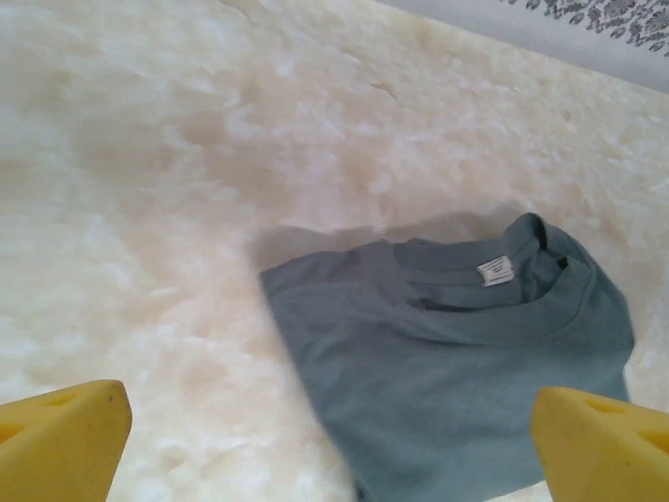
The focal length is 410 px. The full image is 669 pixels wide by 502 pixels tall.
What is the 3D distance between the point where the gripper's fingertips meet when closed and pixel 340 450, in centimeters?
17.1

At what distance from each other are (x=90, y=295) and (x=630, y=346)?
15.76 inches

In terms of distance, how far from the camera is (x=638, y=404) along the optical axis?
36.4cm

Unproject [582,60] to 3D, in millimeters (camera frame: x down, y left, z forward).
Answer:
(-240, -315, 502)

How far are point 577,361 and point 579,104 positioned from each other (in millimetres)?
330

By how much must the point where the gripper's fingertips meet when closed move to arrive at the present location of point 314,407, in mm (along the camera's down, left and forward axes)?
(61, 9, 163)

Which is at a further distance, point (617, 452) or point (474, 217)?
point (474, 217)

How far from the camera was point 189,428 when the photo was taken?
0.259 meters

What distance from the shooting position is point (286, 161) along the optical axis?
0.340 m

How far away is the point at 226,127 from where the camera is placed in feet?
1.096

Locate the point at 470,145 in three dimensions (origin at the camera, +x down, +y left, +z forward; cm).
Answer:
(-10.7, -14.1, 40.4)

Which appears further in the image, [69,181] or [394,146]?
[394,146]

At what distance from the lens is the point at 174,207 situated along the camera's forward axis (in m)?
0.301

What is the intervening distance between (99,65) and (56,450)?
335 millimetres

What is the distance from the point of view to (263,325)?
11.51 inches

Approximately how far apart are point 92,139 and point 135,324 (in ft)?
0.466

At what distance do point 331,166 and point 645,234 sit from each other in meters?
0.353

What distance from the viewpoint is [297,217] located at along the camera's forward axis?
0.327 metres

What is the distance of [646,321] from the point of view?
398 mm

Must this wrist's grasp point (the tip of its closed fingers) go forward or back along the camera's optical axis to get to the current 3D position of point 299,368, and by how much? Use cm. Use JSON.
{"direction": "forward", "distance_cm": 17.0}

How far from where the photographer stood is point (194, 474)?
9.90 inches

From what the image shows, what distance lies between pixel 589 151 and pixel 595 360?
261mm

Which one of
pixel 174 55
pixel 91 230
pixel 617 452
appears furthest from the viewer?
pixel 174 55

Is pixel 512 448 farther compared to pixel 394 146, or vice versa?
pixel 394 146

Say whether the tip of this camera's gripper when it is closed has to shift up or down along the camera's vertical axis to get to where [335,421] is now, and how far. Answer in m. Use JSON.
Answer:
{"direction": "down", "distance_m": 0.067}

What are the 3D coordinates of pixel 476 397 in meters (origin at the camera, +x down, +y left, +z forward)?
(0.089, -0.093, 0.255)

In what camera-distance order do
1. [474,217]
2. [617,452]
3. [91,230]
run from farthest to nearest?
1. [474,217]
2. [91,230]
3. [617,452]
